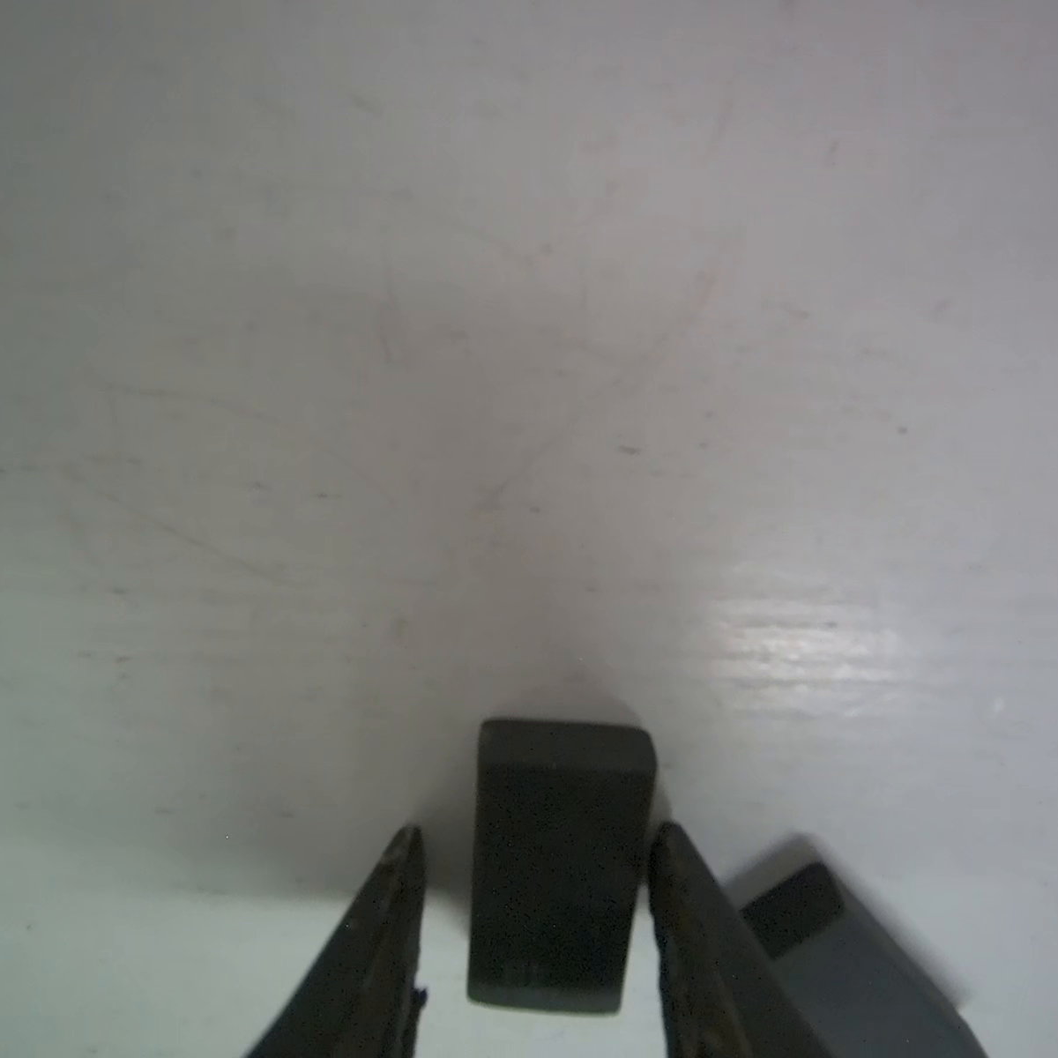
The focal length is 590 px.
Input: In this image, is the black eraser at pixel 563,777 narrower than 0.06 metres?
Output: Yep
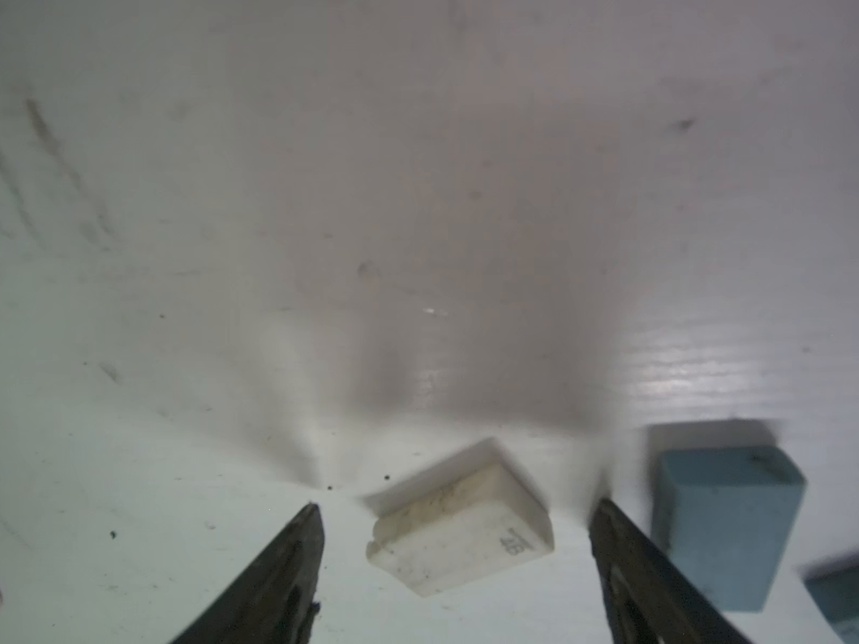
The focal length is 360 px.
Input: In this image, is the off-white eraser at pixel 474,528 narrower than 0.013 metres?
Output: Nope
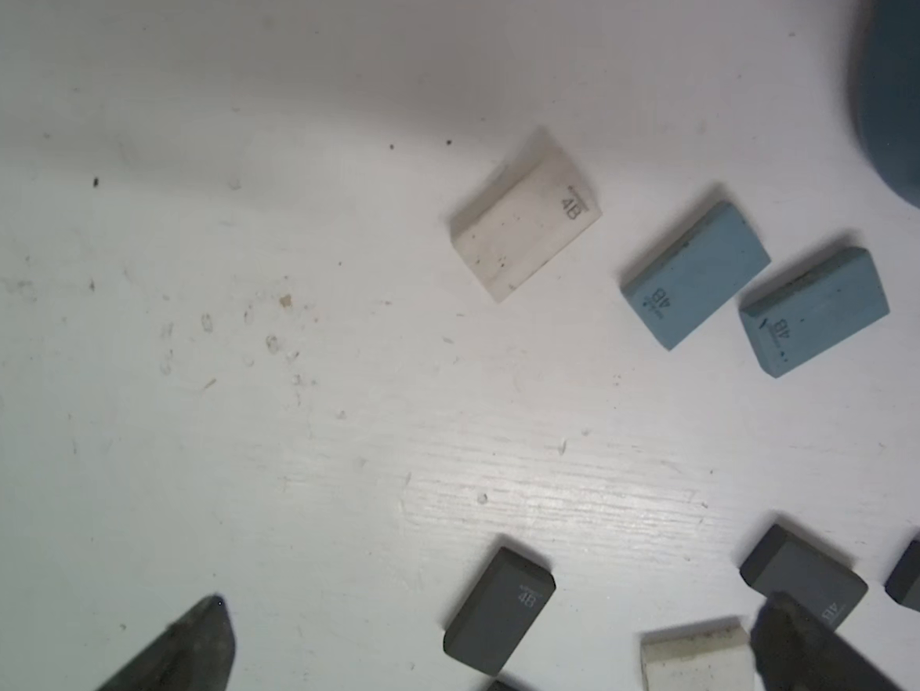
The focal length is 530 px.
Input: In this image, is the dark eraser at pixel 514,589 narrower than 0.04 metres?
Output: Yep
